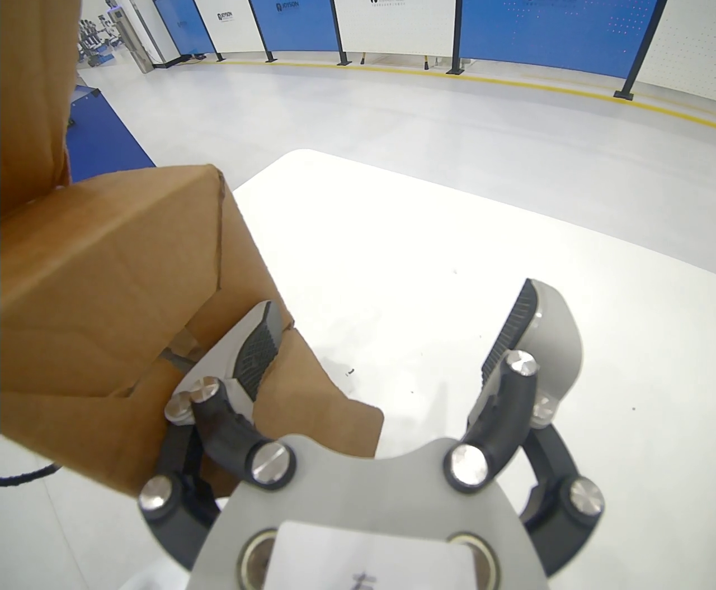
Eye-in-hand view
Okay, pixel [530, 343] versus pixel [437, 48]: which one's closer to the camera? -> pixel [530, 343]
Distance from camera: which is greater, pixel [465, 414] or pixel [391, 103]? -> pixel [391, 103]
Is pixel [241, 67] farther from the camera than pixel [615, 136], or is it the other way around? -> pixel [241, 67]
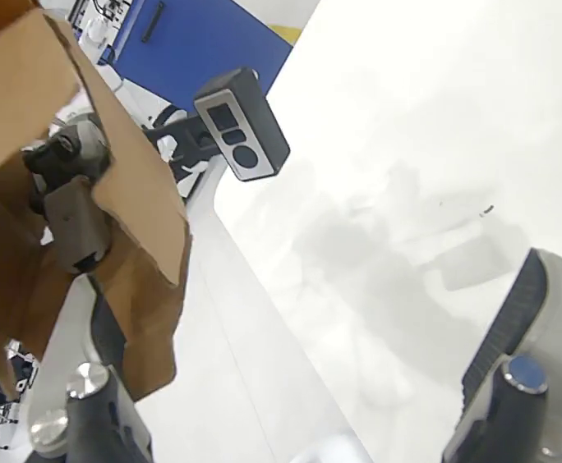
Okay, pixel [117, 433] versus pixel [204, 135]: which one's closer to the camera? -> pixel [117, 433]
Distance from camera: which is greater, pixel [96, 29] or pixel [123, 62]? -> pixel [96, 29]
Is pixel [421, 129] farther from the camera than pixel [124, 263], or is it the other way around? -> pixel [421, 129]
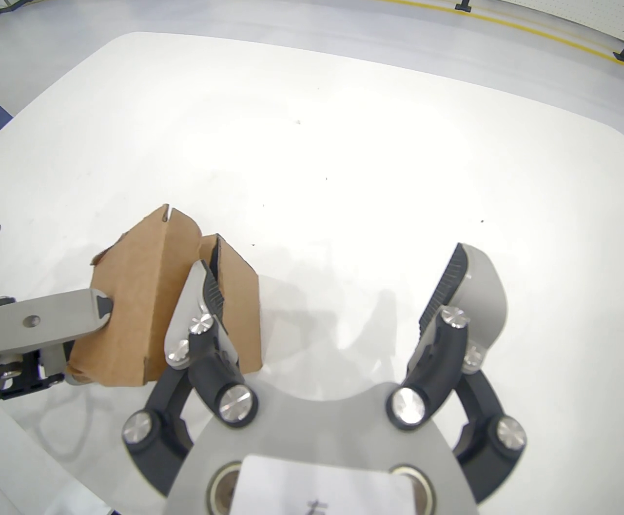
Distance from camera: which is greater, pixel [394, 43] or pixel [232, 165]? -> pixel [394, 43]
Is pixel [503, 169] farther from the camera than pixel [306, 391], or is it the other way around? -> pixel [503, 169]
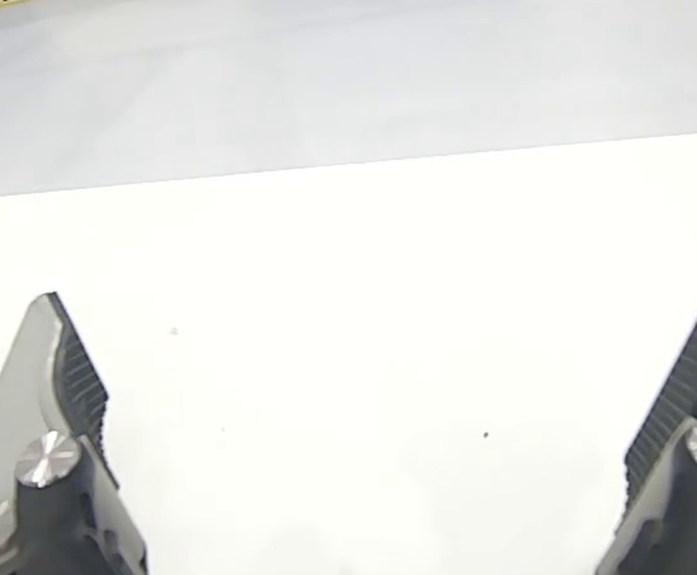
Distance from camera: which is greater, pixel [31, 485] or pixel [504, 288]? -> pixel [504, 288]
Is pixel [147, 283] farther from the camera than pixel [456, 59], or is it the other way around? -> pixel [456, 59]
